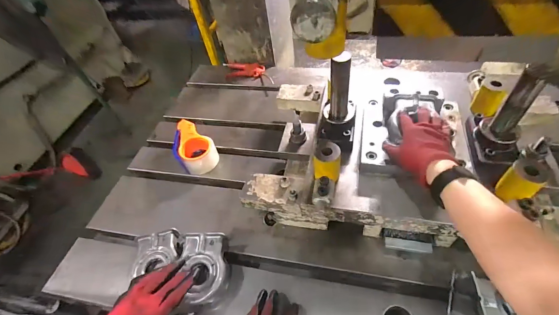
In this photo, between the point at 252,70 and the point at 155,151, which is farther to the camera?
the point at 252,70

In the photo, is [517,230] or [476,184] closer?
[517,230]

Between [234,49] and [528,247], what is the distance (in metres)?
0.989

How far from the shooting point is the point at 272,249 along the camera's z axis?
1.970 feet

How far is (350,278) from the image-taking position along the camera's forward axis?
534 mm

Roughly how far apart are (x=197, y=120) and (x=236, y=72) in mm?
300

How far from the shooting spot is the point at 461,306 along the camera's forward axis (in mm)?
452

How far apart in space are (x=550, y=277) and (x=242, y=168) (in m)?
0.621

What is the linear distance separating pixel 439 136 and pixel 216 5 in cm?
79.6

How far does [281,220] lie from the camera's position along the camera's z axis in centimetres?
59.8

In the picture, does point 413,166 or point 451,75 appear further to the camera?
point 451,75

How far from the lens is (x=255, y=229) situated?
0.619 m

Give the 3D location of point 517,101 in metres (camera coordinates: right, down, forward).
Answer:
(0.413, -0.098, 0.466)

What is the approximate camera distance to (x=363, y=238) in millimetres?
563

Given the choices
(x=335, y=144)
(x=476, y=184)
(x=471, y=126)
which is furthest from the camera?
(x=471, y=126)

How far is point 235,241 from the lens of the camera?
0.608 m

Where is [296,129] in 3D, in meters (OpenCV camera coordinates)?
(0.039, -0.065, 0.647)

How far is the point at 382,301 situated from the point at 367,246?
10.1 cm

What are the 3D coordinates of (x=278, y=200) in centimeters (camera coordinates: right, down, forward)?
(-0.2, 8.4, 55.2)

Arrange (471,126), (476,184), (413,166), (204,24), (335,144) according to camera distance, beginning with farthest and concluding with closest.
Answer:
(204,24) → (471,126) → (335,144) → (413,166) → (476,184)

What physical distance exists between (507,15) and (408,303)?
459mm

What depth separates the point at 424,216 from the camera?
0.488 m

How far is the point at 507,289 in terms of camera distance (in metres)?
0.283
